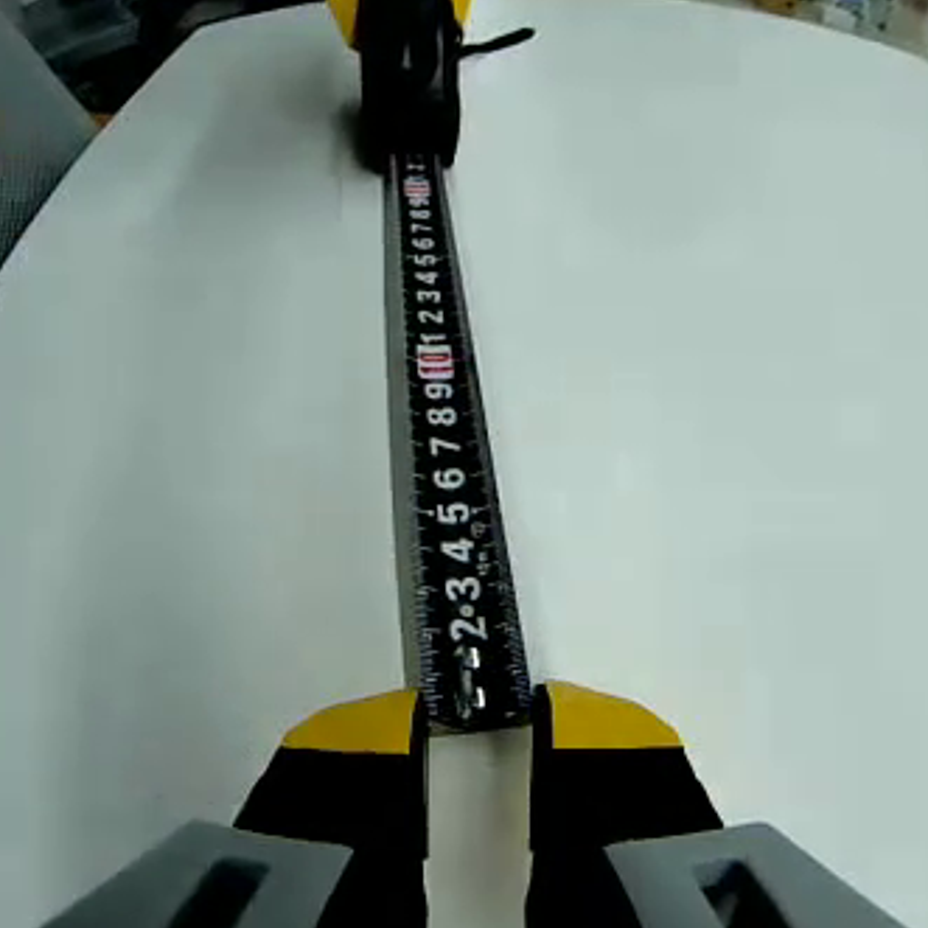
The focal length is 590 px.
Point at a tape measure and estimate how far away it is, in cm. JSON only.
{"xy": [455, 545], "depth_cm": 14.1}
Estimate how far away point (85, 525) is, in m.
0.15
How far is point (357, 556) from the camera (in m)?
0.15
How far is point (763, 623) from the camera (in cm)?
13.8
